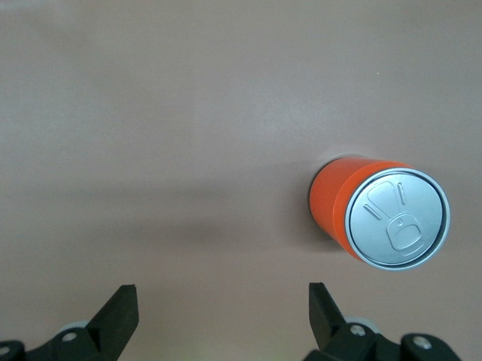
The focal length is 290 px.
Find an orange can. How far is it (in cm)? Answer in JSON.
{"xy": [384, 210], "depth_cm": 44.3}
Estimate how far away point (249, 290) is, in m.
0.680
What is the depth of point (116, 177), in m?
0.639
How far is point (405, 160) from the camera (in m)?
0.639
